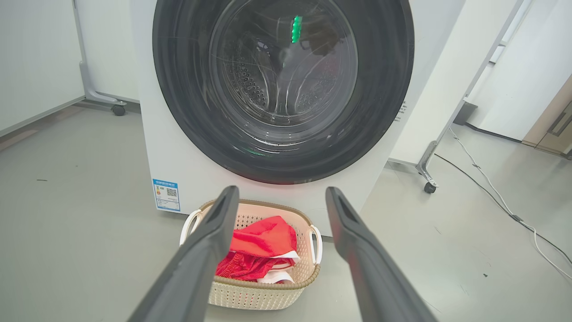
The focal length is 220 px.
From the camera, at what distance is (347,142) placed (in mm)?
467

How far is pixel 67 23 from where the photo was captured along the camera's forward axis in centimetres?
84.9

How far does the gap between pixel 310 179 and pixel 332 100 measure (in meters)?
0.184

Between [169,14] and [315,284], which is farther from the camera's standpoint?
[315,284]

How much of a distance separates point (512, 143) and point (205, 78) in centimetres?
369.8

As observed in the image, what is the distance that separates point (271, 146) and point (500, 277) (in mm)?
876

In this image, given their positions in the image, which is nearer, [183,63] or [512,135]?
[183,63]

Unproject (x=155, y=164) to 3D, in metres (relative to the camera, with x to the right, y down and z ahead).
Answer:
(-0.344, -0.018, 0.563)

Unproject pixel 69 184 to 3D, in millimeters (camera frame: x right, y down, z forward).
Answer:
(-626, 36, 598)

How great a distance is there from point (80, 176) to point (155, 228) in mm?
319

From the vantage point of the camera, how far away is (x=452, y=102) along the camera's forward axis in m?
1.033

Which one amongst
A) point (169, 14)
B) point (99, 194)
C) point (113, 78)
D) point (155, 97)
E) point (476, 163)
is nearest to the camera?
point (169, 14)

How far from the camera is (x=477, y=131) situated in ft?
8.796

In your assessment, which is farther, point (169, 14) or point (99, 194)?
point (99, 194)

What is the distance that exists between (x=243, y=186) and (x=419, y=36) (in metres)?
0.502

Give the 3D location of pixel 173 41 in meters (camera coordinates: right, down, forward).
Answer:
(-0.211, -0.241, 0.394)

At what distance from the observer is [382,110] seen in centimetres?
43.2

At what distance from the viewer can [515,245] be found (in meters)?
0.864

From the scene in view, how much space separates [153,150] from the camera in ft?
1.779

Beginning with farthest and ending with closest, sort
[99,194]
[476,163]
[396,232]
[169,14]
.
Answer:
1. [476,163]
2. [396,232]
3. [99,194]
4. [169,14]

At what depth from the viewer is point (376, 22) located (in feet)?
1.175

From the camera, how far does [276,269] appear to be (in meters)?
0.493

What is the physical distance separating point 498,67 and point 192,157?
333.7 centimetres
